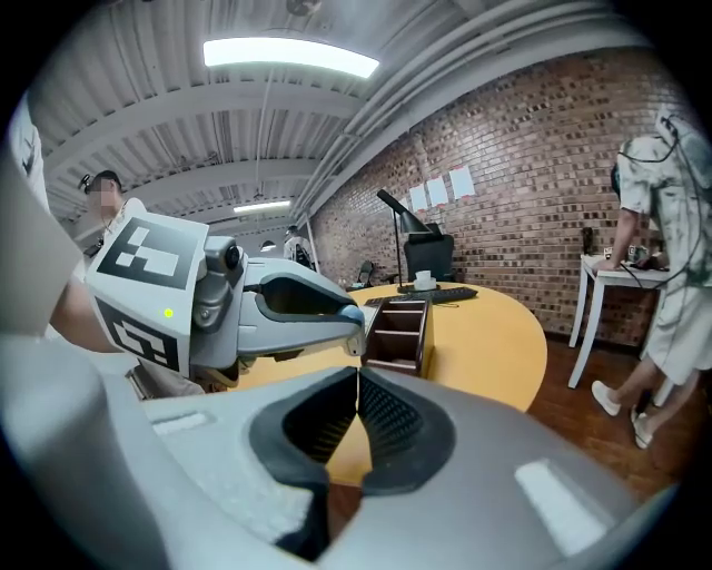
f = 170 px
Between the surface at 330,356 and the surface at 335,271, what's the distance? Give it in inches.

Around 151.6 inches.

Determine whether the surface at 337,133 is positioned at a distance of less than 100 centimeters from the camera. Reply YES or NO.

NO.

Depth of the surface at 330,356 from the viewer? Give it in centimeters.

Around 39.8 centimeters.

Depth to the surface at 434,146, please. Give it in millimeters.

Around 1438 millimeters.

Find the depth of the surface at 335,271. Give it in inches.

Around 164.8 inches.

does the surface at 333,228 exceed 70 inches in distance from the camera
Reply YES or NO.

YES.

